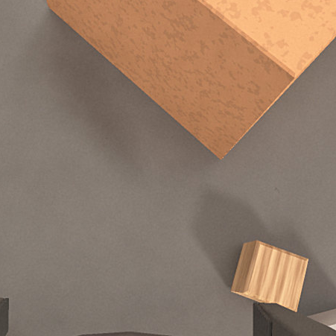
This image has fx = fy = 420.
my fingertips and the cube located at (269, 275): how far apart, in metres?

0.065

